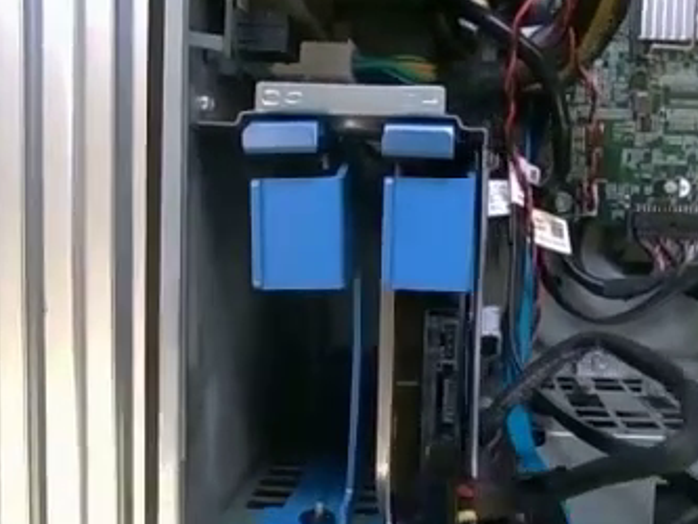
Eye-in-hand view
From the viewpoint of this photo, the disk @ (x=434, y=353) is 19.9 cm away.
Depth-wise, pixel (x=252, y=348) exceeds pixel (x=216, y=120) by 5.7 cm.
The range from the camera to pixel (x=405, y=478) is 20.3 cm.
